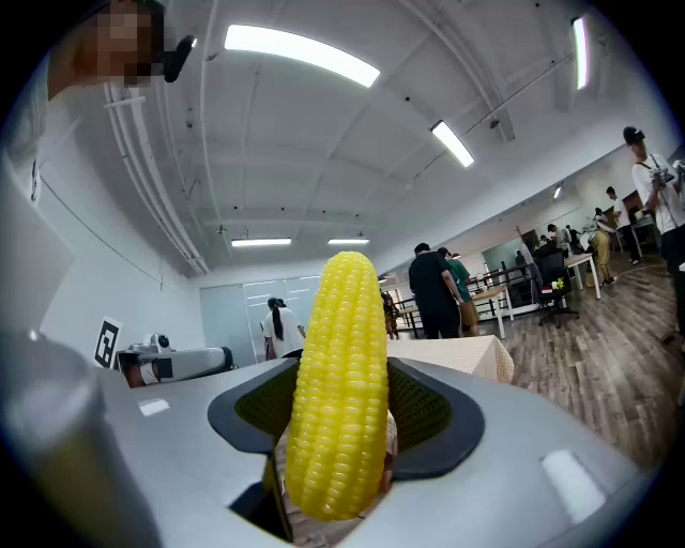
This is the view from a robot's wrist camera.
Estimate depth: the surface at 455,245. The estimated depth of the surface at 455,245 from the camera is 520.8 centimetres.
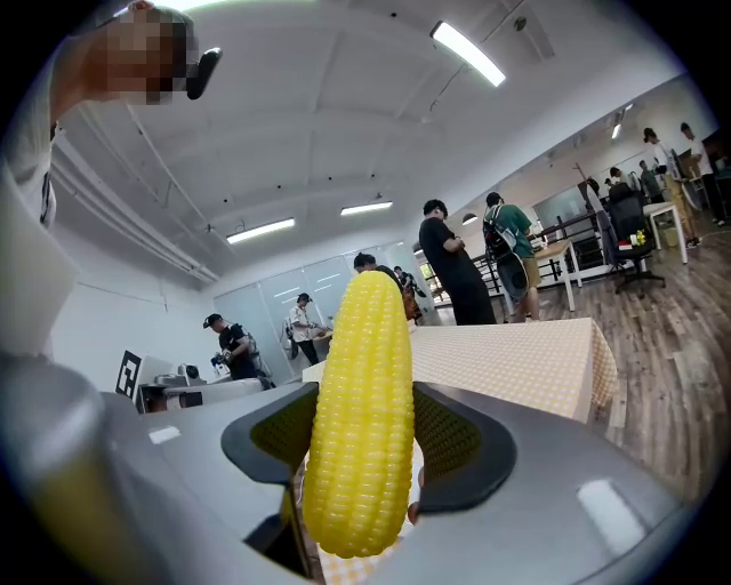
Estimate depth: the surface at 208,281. The estimated depth of the surface at 208,281 from the camera is 283.8 centimetres.
